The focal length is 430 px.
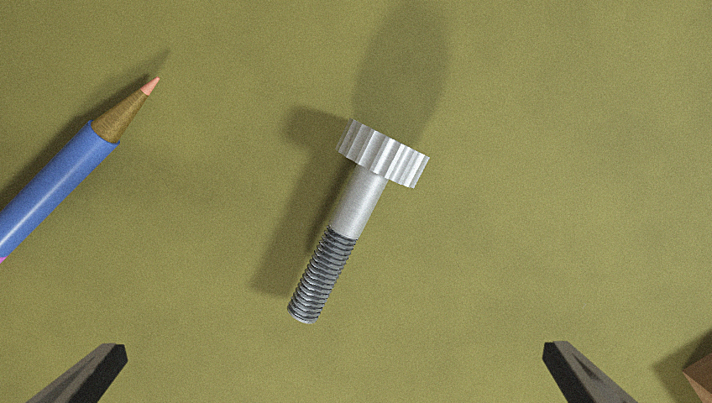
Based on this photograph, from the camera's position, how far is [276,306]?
21.9 centimetres

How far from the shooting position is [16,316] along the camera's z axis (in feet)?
0.72

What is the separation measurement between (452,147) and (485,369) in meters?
0.12

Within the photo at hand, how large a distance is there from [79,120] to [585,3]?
239mm

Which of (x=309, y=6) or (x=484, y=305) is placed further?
(x=484, y=305)

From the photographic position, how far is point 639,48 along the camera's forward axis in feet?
0.64

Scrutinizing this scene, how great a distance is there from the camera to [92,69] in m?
0.20

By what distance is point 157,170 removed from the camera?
205 mm

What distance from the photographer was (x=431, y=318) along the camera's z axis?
22.1 centimetres

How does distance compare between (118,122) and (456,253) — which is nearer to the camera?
(118,122)

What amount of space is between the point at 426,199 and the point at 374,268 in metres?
0.04

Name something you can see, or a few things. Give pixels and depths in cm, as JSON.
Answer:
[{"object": "marker", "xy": [67, 170], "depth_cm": 19.1}, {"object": "bolt", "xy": [353, 211], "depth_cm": 18.2}]

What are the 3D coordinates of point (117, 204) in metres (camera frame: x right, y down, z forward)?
(-0.117, 0.001, 0.209)

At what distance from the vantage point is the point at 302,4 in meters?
0.19

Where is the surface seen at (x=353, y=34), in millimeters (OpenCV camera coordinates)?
(-1, -76, 193)

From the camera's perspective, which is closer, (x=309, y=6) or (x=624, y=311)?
(x=309, y=6)

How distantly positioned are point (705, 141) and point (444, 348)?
0.530 ft

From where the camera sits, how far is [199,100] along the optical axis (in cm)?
19.9
